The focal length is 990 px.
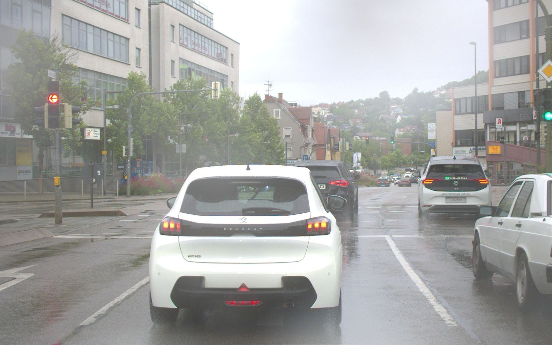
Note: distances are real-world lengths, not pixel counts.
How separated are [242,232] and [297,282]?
1.96 ft

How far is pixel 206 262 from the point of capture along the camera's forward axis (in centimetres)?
802

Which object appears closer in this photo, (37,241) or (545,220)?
(545,220)

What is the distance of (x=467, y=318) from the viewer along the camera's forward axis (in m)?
9.30

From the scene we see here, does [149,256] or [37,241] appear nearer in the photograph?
[149,256]

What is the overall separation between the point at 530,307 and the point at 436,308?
101 cm

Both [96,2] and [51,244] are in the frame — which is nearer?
[51,244]

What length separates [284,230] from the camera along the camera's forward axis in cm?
800

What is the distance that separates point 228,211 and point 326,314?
3.79ft

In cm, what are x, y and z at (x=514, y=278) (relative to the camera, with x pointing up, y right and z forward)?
(-116, 256, 1052)

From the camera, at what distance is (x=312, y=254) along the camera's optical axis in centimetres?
802

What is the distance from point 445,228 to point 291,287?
1581 cm

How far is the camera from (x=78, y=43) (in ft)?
196

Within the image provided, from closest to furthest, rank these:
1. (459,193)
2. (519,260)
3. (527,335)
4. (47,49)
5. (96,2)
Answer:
(527,335)
(519,260)
(459,193)
(47,49)
(96,2)

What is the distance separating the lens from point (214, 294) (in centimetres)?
753

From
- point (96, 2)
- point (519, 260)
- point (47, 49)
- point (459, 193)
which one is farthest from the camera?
point (96, 2)

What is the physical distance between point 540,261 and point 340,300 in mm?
2206

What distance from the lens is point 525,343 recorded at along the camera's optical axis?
27.9 ft

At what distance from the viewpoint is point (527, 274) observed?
9742mm

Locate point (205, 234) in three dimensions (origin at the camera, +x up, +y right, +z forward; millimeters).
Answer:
(-533, -556, 8036)

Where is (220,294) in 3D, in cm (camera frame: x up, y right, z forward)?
(-100, -43, 791)

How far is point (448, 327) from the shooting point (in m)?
8.84

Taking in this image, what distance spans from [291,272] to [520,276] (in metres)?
3.15
